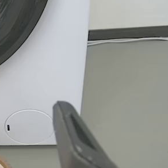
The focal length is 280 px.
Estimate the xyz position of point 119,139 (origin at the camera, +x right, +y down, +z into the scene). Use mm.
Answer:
(87, 142, 796)

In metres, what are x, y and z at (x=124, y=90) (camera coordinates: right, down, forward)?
(0.120, 0.021, 0.978)

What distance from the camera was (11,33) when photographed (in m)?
0.509

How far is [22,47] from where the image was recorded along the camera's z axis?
1.794 feet

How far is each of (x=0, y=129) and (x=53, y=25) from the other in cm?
29.6

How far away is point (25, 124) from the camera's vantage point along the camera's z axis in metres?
0.670

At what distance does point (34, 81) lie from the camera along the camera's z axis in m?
0.602

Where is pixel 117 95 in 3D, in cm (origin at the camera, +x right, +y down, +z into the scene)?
(9.7, 3.6, 95.4)

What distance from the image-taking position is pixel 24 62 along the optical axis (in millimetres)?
568

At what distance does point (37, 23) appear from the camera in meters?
0.522

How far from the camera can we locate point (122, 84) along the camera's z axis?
1.013 metres

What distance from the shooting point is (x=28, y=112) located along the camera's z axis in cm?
64.9

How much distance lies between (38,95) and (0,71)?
0.103m

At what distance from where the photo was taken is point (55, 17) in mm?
523

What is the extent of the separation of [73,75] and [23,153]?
26.2cm

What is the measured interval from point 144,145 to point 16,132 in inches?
12.62
